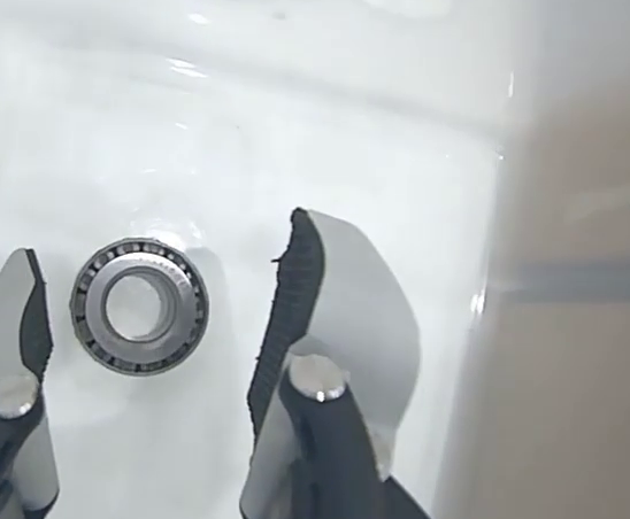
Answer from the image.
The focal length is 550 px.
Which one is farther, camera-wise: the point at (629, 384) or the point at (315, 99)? point at (315, 99)
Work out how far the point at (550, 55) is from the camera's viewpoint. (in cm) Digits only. 15.3
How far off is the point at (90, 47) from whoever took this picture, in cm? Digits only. 15.2
